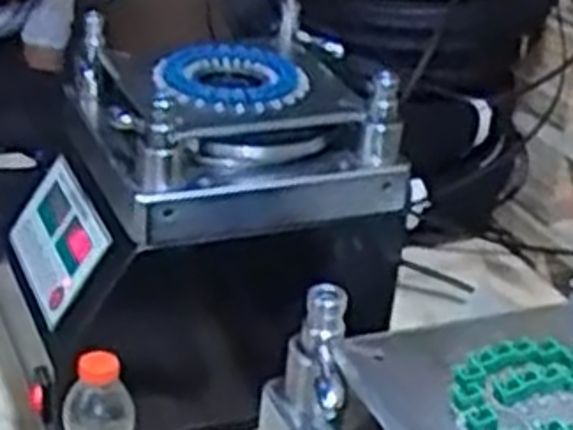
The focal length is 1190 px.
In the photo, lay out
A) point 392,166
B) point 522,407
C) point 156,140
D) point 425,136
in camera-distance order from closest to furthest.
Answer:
point 522,407 → point 156,140 → point 392,166 → point 425,136

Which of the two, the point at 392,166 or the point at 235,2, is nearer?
the point at 392,166

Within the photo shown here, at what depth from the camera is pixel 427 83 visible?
1183 millimetres

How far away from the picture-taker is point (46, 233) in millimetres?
987

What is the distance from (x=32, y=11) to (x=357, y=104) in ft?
6.698

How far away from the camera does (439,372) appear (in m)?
0.603

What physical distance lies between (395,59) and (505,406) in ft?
2.197

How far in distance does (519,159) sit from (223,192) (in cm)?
53.6

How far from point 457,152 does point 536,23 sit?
16.5 centimetres

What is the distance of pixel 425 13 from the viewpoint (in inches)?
46.43

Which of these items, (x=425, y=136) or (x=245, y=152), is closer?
(x=245, y=152)

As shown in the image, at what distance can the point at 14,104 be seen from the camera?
132.6 cm

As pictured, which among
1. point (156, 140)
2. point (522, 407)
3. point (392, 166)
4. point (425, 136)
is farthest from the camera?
point (425, 136)

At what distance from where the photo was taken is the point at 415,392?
0.599 metres

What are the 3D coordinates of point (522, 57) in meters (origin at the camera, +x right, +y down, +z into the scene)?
(0.260, -0.174, 1.343)

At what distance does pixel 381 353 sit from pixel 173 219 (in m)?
0.273

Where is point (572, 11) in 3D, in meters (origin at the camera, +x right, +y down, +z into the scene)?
(0.303, -0.217, 1.297)

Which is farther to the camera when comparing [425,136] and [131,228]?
[425,136]

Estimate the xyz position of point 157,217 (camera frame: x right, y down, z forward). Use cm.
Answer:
(-9.2, 0.2, 84.6)

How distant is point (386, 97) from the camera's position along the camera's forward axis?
2.937 ft

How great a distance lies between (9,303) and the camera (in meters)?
1.093

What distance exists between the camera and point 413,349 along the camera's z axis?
630 millimetres

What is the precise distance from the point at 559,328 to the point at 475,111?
0.586 m
